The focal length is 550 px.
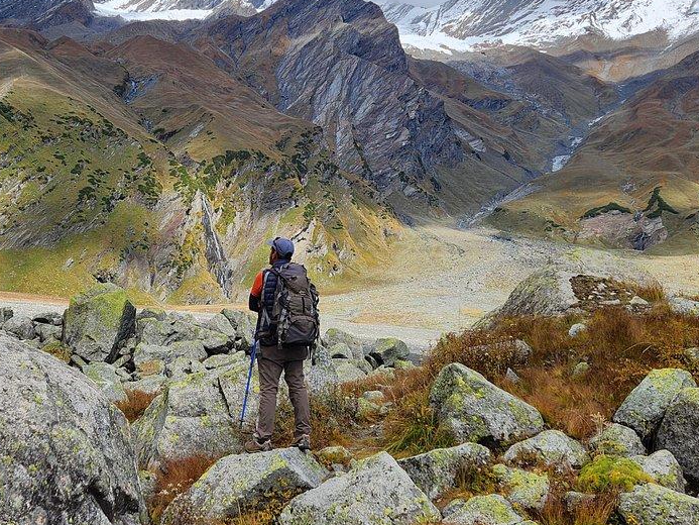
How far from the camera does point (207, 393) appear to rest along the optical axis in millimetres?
12258

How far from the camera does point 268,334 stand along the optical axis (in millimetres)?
10329

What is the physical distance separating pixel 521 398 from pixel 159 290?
225ft

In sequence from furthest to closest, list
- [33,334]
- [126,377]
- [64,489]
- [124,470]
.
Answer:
[33,334] > [126,377] > [124,470] > [64,489]

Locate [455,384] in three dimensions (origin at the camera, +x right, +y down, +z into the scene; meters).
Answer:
(1.77, 2.11, 10.40)

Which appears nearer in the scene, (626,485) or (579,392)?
(626,485)

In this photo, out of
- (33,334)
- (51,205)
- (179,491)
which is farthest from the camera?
(51,205)

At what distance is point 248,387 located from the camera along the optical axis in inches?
436

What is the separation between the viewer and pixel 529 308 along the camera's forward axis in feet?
55.1

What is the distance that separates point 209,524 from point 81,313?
75.0ft

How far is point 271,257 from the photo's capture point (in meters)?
10.6

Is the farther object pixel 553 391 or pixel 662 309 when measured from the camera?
pixel 662 309

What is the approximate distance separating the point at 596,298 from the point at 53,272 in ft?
222

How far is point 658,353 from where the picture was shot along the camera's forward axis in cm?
1159

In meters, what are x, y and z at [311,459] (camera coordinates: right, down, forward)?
(-0.71, 3.23, 9.45)

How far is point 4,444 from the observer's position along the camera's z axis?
4.83 meters

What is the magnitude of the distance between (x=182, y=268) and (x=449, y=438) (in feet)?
234

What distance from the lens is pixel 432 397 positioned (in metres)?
10.8

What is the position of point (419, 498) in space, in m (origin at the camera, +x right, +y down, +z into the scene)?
(0.80, 2.96, 7.52)

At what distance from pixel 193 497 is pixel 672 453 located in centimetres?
662

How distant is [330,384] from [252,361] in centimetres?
376

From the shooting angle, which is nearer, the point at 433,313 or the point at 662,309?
the point at 662,309

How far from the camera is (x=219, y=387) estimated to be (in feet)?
41.1
